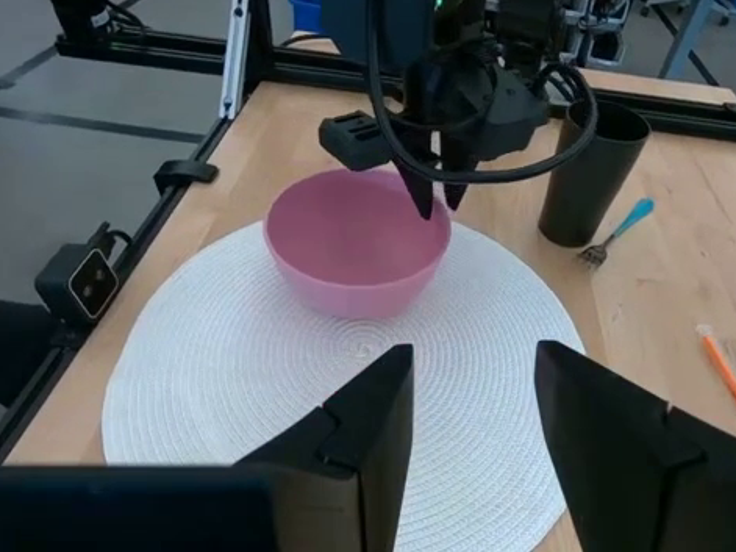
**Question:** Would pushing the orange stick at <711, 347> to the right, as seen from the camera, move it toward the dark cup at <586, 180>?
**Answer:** No.

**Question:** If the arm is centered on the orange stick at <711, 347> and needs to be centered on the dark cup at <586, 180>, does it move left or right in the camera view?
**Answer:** Left.

